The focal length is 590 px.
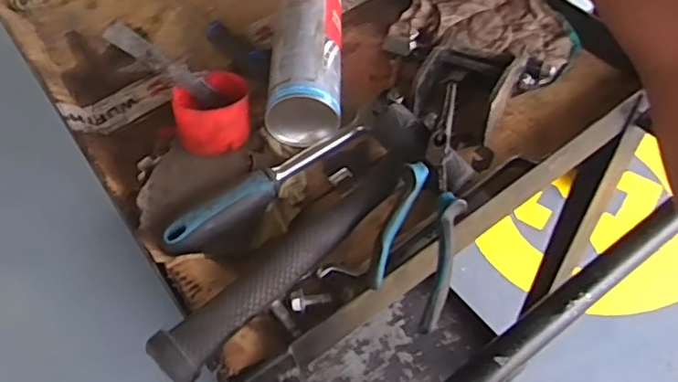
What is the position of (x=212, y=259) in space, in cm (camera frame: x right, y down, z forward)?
(-10.1, 5.4, 47.0)

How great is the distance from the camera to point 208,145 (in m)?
0.51

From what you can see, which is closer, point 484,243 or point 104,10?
point 104,10

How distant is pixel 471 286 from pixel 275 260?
96.9 cm

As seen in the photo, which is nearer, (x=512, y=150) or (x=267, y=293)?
(x=267, y=293)

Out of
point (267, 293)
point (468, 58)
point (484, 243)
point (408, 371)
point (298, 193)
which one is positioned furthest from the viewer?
point (484, 243)

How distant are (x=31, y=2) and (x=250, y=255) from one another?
1.475 ft

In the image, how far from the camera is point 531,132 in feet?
1.78

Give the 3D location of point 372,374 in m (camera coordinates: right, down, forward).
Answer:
(0.067, 0.367, 1.184)

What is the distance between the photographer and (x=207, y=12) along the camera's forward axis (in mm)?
668

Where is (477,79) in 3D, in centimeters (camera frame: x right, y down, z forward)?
(13.0, -10.5, 55.6)

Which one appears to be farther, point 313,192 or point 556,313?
point 313,192

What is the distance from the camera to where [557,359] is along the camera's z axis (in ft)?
3.91

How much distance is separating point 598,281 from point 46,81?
0.54m

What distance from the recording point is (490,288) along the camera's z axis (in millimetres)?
1317

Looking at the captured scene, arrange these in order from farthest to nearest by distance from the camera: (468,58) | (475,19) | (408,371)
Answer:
(408,371) > (475,19) > (468,58)

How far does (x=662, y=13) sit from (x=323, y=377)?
1.07m

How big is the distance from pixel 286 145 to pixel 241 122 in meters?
0.04

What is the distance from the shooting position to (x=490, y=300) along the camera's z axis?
50.04 inches

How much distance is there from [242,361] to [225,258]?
3.98 inches

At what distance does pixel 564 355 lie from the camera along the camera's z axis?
3.915 ft

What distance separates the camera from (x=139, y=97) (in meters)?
0.60

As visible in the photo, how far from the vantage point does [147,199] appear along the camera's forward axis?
492mm
